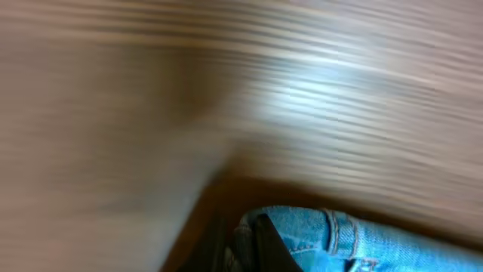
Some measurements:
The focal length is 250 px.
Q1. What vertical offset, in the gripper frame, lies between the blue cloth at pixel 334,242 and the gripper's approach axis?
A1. 2.2 cm down

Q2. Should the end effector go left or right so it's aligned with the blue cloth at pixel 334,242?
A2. Right

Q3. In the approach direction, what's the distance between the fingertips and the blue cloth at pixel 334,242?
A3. 1.0 cm

